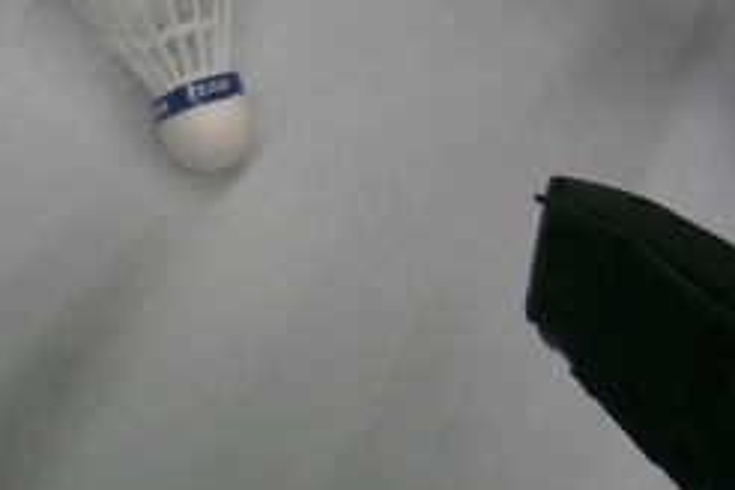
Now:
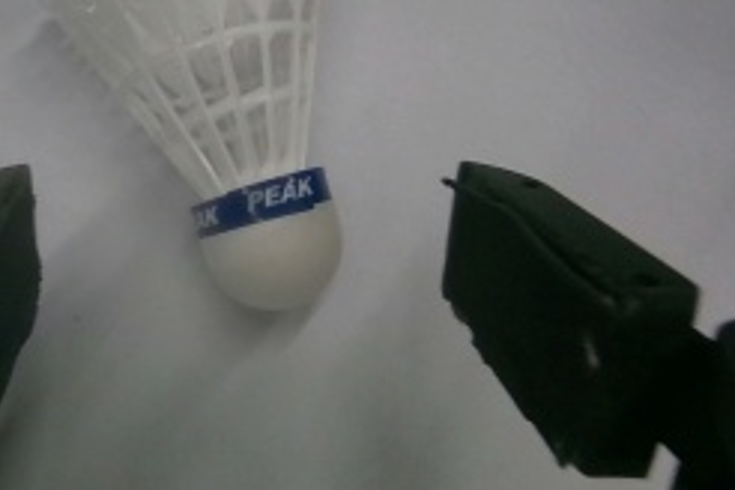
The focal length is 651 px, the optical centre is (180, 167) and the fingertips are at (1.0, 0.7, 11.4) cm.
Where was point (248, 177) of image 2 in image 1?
[187, 78]
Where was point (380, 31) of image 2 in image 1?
out of view
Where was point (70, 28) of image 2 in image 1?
out of view
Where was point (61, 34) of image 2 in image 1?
out of view
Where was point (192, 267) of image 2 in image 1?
[154, 149]
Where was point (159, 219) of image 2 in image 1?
[130, 118]
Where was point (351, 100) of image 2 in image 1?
[267, 35]
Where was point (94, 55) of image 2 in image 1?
[80, 5]
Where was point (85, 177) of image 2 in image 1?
[75, 95]
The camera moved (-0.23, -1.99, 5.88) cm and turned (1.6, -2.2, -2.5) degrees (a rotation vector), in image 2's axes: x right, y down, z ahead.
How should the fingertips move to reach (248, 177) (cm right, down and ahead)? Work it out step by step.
Same point in image 1: (187, 78)
Lens distortion: small
With the camera's turn undone = (187, 78) rotated by (-1.6, 2.2, 2.5) degrees = (215, 97)
Parallax in y = 97 − 177 = -80 px
Pixels from centre = 97 − 167 = -70 px
Depth = (focal length × move down − pixels from centre × move ahead) ÷ parallax = (651 × (-1.99) − (-70) × 5.88) ÷ (-80) = (-1295.49 − (-411.6)) ÷ (-80) = -883.89 ÷ (-80) = 11.0 cm
Right of the camera = (x − centre x) × depth ÷ focal length = (248 − 180) × 11.0 ÷ 651 = 1.1 cm
Down from the camera = (y − centre y) × depth ÷ focal length = (177 − 167) × 11.0 ÷ 651 = 0.2 cm
Offset = (right, down, depth) − fingertips = (1.1, 0.2, 11.0) − (1.0, 0.7, 11.4) = (0.1, -0.5, -0.4) cm
Would the fingertips close on that exact spot? yes
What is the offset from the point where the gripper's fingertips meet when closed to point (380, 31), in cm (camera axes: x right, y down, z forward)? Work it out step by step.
Same point in image 1: out of view, so can't triangulate
Depth ≈ 16.6 cm
Right of the camera = (x − centre x) × depth ÷ focal length = (380 − 180) × 16.6 ÷ 651 = 5.1 cm
Down from the camera = (y − centre y) × depth ÷ focal length = (31 − 167) × 16.6 ÷ 651 = -3.5 cm
Offset = (right, down, depth) − fingertips = (5.1, -3.5, 16.6) − (1.0, 0.7, 11.4) = (4.1, -4.2, 5.2) cm
Would the fingertips close on that exact spot? no
